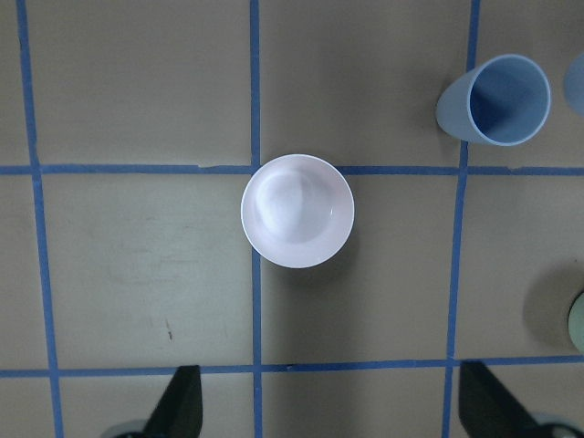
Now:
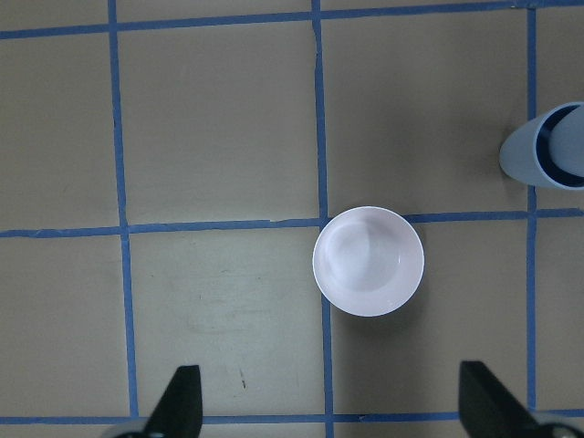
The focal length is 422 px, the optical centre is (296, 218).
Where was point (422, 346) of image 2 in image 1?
[350, 297]
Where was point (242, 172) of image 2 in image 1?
[168, 113]
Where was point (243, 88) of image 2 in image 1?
[170, 17]
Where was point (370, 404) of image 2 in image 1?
[298, 354]
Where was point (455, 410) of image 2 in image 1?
[381, 360]
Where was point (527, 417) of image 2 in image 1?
on the gripper
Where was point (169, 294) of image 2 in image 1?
[88, 241]
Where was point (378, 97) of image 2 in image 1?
[317, 38]
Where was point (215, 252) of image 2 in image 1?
[139, 198]
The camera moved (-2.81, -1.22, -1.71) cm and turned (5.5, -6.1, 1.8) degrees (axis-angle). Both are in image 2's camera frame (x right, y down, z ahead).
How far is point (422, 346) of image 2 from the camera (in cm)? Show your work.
In image 1: (350, 297)
Lens distortion: small
Without the rotation = (350, 297) rotated by (-5.5, 6.1, -1.8) degrees = (402, 339)
Disparity in x = 402 - 422 = -20 px
Pixels from centre = 402 - 296 = 106 px
Depth = (focal length · move right - pixels from centre · move ahead) / disparity = (422 · (-2.81) - 106 · (-1.71)) / (-20) = (-1185.82 - (-181.26)) / (-20) = -1004.56 / (-20) = 50.2 cm
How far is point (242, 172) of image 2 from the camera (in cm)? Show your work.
In image 1: (168, 113)
Lens distortion: small
Without the rotation = (168, 113) rotated by (-5.5, 6.1, -1.8) degrees = (215, 160)
Disparity in x = 215 - 242 = -27 px
Pixels from centre = 215 - 296 = -81 px
Depth = (focal length · move right - pixels from centre · move ahead) / disparity = (422 · (-2.81) - (-81) · (-1.71)) / (-27) = (-1185.82 - 138.51) / (-27) = -1324.33 / (-27) = 49.0 cm
